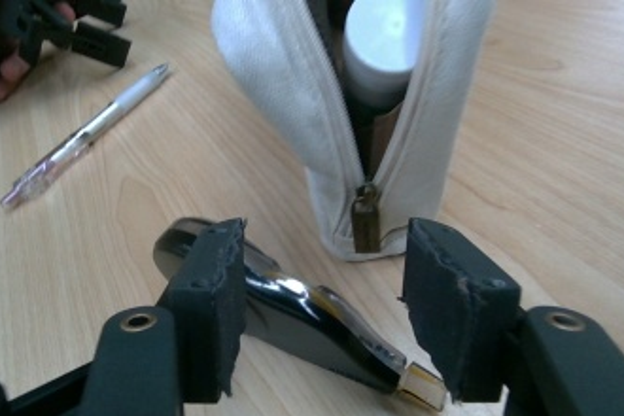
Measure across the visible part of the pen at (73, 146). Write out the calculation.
Actual span ≈ 14.5 cm
Opposite edges: (6, 208), (165, 62)
Apparent span = √((165 − 6)² + (208 − 62)²) = 216 px
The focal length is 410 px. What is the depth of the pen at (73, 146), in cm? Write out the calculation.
Distance from the camera = focal length × actual span ÷ apparent span = 410 × 14.5 ÷ 216 = 27.5 cm
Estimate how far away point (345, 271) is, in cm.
16.1
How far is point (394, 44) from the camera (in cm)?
10.5
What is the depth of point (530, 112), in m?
0.195
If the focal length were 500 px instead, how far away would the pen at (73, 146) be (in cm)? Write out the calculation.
Distance from the camera = focal length × actual span ÷ apparent span = 500 × 14.5 ÷ 216 = 33.6 cm
